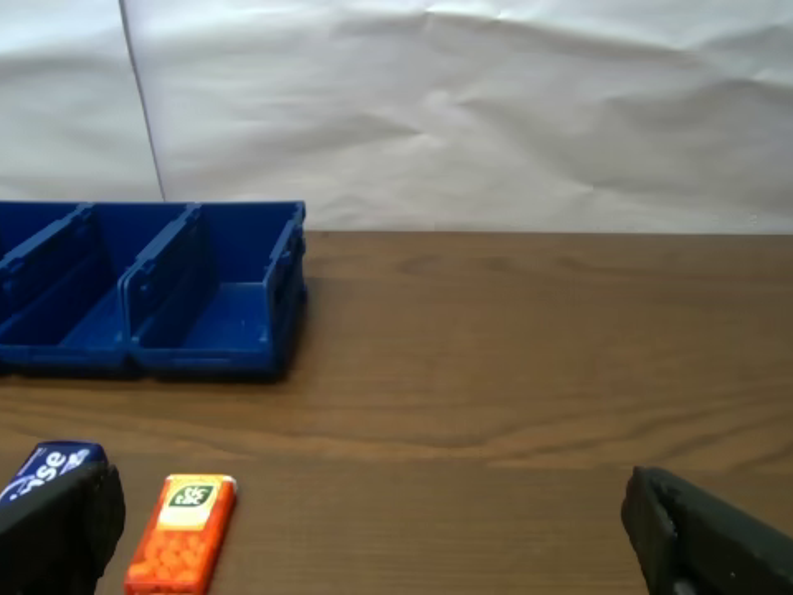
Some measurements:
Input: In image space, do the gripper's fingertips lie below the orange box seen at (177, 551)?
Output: no
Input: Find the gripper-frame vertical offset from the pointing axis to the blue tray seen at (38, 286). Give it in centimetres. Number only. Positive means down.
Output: 10.7
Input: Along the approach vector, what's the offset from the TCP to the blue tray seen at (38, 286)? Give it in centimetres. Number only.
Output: 28.2
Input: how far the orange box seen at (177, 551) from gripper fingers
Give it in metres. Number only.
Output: 0.199
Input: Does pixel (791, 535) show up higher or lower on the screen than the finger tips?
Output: lower
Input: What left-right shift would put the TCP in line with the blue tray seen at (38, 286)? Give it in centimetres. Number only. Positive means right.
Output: -26.0
